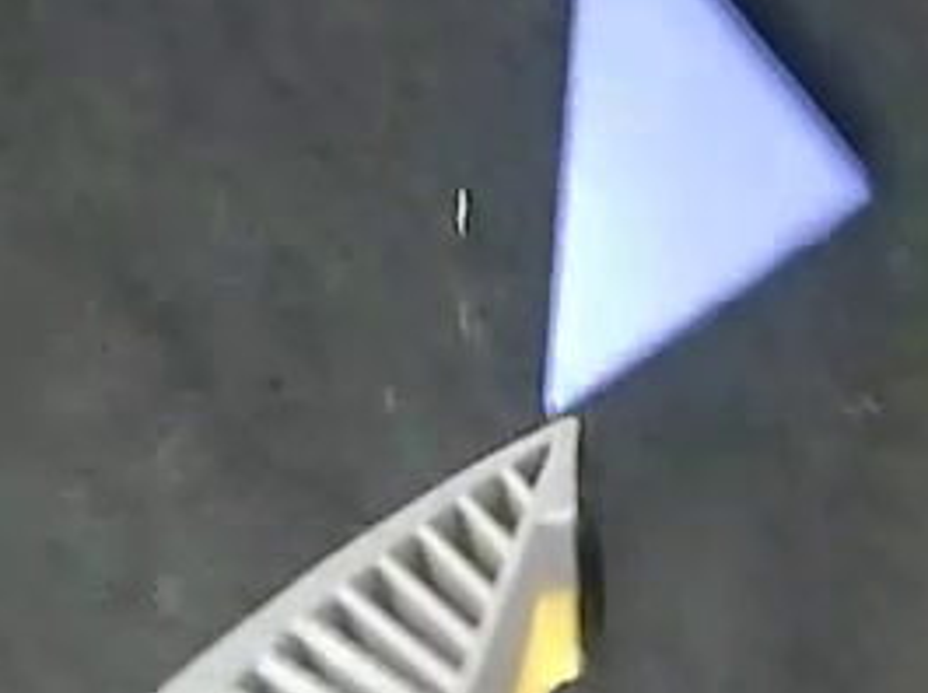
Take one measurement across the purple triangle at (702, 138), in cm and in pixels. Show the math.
True span ≈ 3.3 cm
Endpoints: (560, 128), (850, 149)
Span in pixels = √((850 − 560)² + (149 − 128)²) = 291 px
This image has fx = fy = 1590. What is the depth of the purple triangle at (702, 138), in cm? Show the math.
Distance = focal length × true span / span in pixels = 1590 × 3.3 / 291 = 18.0 cm
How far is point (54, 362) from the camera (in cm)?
19.3
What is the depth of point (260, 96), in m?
0.177
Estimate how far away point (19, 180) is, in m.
0.183
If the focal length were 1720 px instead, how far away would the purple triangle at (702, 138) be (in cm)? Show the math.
Distance = focal length × true span / span in pixels = 1720 × 3.3 / 291 = 19.5 cm
